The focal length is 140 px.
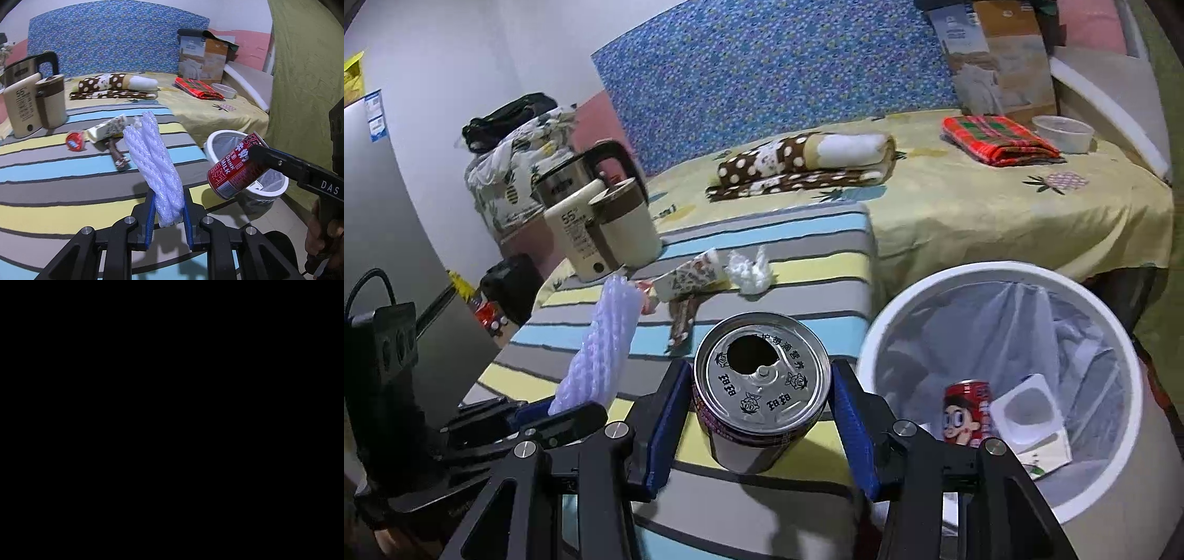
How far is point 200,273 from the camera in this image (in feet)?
0.36

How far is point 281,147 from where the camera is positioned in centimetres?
84.3

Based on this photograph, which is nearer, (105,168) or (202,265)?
(202,265)

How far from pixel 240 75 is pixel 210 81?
0.999 feet

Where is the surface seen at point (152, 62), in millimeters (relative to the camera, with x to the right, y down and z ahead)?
(-201, -813, 1336)

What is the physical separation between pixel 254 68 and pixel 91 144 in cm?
139.1

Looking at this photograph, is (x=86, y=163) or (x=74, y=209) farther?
(x=86, y=163)

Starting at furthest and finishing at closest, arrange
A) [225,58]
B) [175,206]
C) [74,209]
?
1. [225,58]
2. [74,209]
3. [175,206]

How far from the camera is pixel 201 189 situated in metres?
0.22

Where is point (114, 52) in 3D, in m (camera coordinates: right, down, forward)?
(-0.540, -0.849, 1.118)

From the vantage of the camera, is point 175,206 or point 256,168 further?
point 256,168

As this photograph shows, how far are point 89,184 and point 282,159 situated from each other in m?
0.25

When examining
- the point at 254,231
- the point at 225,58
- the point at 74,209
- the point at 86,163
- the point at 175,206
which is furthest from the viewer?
the point at 225,58

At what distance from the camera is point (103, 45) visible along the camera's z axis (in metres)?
1.03

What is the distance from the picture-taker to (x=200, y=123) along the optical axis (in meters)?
0.68

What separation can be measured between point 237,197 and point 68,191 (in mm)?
298

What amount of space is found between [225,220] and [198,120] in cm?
54.8

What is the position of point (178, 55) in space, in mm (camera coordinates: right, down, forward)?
(73, -936, 1391)

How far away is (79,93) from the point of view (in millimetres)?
643

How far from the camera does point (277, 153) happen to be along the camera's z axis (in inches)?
4.41

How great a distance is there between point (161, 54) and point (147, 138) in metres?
1.49

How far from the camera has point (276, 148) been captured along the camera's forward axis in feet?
2.91

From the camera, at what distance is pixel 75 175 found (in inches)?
7.73
